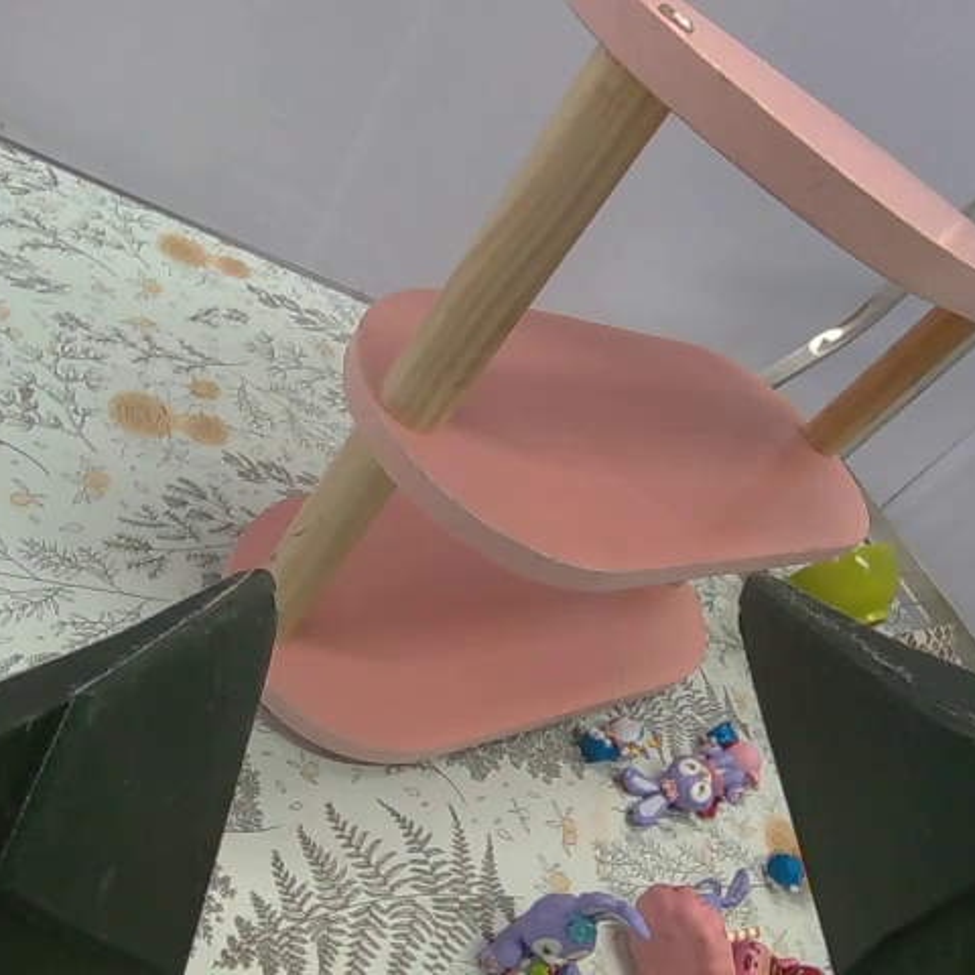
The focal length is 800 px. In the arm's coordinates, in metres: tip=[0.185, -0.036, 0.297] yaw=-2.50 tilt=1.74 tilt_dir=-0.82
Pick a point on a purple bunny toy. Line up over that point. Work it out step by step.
Purple bunny toy: at (555, 933)
Going straight down, the gripper lands: below the picture
Gap right in the picture ≈ 0.171 m
Gap up in the picture ≈ 0.054 m
Picture right, in the arm's axes = (cos(yaw), sin(yaw)) = (cos(-2.50), sin(-2.50)) = (-0.801, -0.598)
Picture up, in the arm's axes = (-sin(yaw), cos(yaw)) = (0.598, -0.801)
Move = gap right * picture right + gap up * picture up = 0.171 * (-0.801, -0.598) + 0.054 * (0.598, -0.801) = (-0.105, -0.146) m
Goal = tip + move = (0.185, -0.036) + (-0.105, -0.146) = (0.080, -0.182) m
Length of the move = sqrt((-0.105)^2 + (-0.146)^2) = 0.180 m
Lined up already (within 0.02 m)? 0.180 >= 0.02, so no
